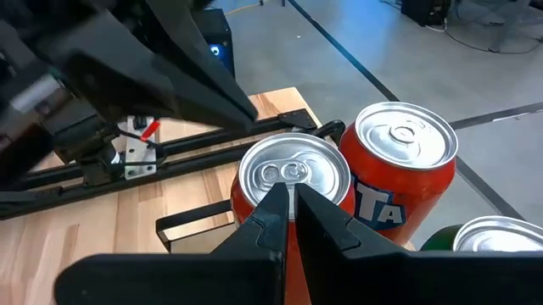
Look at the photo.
- What depth would a depth sensor at the camera report for the spot at (250, 63) in inches?
- 93.8 in
- the camera and the spot at (473, 52) more than 200 in apart? (yes/no)
- no
- Depth to the spot at (223, 169), please. Give it in inches.
- 19.1 in
- Say which is more distant from the camera: the spot at (478, 177) or the spot at (377, 214).
- the spot at (478, 177)
- Compare the depth of the spot at (115, 91) and the spot at (215, 150); which is closer to the camera?
- the spot at (115, 91)
